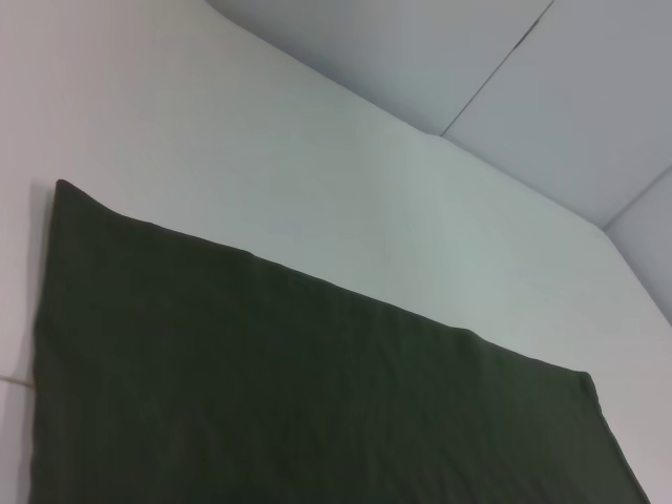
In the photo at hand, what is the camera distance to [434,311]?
21.52 inches

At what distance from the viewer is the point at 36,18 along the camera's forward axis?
50.3cm

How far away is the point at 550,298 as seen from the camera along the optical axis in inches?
28.19

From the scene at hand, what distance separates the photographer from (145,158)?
0.459m

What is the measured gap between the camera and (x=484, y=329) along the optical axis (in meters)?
0.576

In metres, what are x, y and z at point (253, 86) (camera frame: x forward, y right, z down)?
(0.653, -0.077, -0.172)

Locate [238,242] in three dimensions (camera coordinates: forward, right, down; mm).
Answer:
(453, -64, -10)

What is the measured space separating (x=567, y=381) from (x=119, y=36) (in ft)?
1.639

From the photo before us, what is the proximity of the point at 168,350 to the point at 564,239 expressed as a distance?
0.694 m

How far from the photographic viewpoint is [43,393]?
28.9 cm

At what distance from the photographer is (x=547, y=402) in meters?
0.537

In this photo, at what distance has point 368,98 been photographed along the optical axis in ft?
2.765

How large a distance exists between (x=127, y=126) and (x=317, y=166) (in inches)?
7.70

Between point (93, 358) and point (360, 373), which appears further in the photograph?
point (360, 373)

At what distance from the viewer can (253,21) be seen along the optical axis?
0.756 metres

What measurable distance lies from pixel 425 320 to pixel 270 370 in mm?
180

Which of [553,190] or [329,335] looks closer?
[329,335]

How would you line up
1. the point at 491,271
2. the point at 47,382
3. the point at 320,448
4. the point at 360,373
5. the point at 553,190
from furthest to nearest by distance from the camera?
the point at 553,190, the point at 491,271, the point at 360,373, the point at 320,448, the point at 47,382

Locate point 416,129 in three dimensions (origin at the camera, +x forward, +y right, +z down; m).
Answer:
(0.867, 0.118, -0.171)

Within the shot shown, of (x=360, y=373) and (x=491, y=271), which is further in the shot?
(x=491, y=271)

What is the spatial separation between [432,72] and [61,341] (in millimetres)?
643

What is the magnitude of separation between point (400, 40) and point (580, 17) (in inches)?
8.83

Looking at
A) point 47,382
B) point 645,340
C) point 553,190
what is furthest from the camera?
point 553,190
